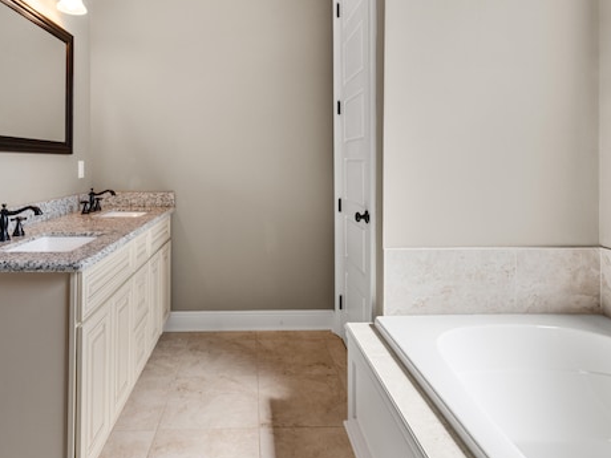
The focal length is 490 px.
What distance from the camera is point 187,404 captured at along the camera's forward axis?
7.92 ft

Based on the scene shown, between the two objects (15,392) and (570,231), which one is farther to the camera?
(570,231)

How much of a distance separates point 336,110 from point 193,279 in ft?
5.15

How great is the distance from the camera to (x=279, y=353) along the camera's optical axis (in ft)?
10.3

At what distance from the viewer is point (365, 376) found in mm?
1813

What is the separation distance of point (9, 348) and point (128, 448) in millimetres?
760

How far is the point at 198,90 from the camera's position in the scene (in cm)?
347

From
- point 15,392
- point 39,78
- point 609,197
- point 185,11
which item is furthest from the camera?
point 185,11

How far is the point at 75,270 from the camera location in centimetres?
152

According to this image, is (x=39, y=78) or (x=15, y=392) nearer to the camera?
(x=15, y=392)

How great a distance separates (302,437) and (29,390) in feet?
3.77

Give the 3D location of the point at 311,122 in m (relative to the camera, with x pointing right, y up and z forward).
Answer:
(0.04, 0.77, 3.58)

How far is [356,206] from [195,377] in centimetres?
135

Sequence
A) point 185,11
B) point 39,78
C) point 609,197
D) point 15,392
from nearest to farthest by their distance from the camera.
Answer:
point 15,392 → point 609,197 → point 39,78 → point 185,11

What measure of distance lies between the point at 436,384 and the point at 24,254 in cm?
139

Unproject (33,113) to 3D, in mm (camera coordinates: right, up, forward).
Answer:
(-1408, 599, 2436)

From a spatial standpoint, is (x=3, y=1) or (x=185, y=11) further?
(x=185, y=11)

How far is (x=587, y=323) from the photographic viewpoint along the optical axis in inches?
76.6

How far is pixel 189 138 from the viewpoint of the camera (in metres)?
3.48

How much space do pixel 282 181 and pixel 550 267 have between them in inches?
77.2

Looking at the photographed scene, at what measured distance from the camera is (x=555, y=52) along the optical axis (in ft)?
6.75

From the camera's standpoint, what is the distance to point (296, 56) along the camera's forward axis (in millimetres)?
3541

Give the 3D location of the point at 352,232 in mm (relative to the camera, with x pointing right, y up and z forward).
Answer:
(283, -25, 3058)
